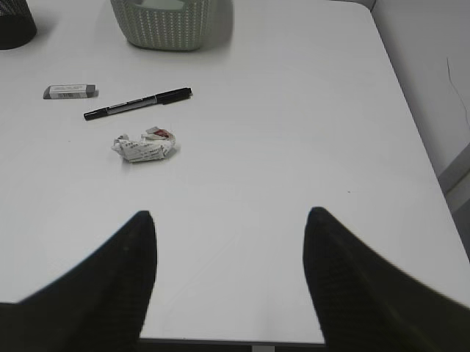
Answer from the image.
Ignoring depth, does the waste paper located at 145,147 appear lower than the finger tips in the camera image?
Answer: no
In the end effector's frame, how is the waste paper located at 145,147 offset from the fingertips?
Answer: 0.091 meters to the left, 0.076 meters down and 0.273 meters forward
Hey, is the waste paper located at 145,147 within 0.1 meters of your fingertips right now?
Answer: no
